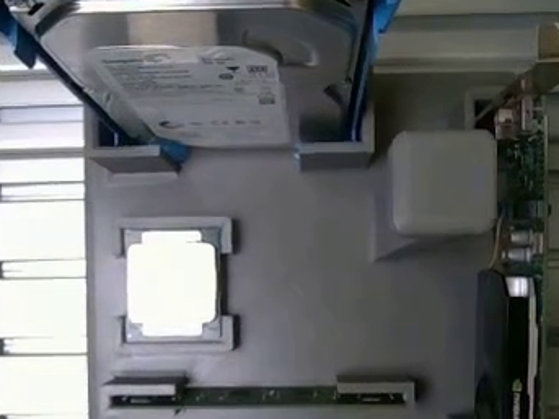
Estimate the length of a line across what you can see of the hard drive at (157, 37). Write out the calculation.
True size ≈ 10.9 cm
Edge pixels: (10, 40), (378, 34)
Apparent size = sqrt((378 - 10)^2 + (40 - 34)^2) = 368 px
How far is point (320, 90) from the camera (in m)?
0.234
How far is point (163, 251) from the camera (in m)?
0.305
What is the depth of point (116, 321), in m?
0.312
